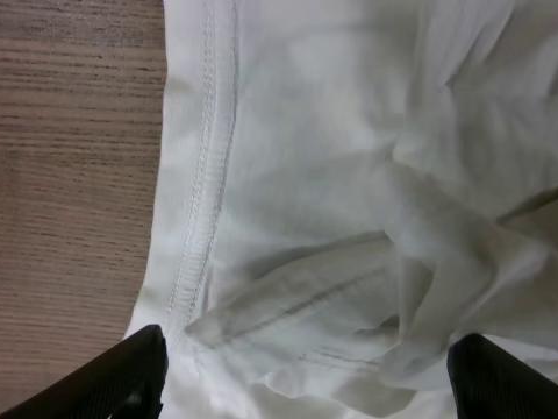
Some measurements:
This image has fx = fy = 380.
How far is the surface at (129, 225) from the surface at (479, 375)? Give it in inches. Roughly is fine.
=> Just about 5in.
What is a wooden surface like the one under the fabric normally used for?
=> Setting things on
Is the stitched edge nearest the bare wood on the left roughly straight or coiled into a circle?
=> It is a long, roughly straight strip with a slight bend.
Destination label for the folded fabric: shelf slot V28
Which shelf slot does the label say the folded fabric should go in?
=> The folded fabric should go in shelf slot V28.
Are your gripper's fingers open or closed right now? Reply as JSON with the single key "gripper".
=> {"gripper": "open"}
